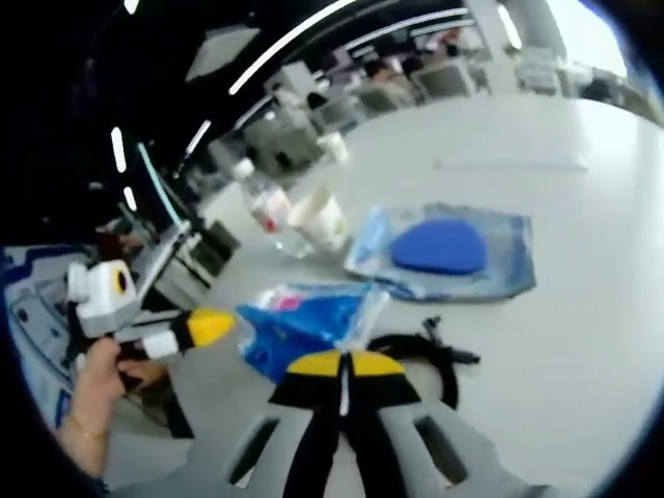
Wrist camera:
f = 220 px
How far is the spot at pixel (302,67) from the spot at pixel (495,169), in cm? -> Roughly 446.8 centimetres.
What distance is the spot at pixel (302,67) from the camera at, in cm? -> 303.8 centimetres, roughly.
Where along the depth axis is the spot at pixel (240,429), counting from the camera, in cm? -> It's 17.8 centimetres away.
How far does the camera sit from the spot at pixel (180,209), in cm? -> Roughly 50.8 centimetres.
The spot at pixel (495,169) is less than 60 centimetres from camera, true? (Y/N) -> Y
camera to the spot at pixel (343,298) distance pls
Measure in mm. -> 156 millimetres, roughly.
